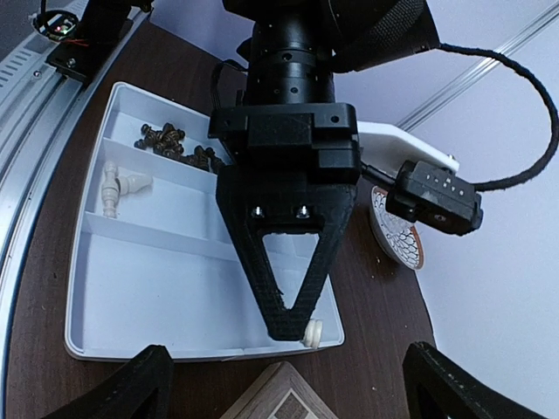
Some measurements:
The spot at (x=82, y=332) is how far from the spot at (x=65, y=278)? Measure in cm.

4.4

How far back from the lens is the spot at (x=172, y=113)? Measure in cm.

31.8

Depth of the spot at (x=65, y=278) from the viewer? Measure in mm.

182

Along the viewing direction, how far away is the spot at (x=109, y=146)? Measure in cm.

23.9

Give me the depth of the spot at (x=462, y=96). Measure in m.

0.702

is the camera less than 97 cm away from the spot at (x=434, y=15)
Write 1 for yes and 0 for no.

1

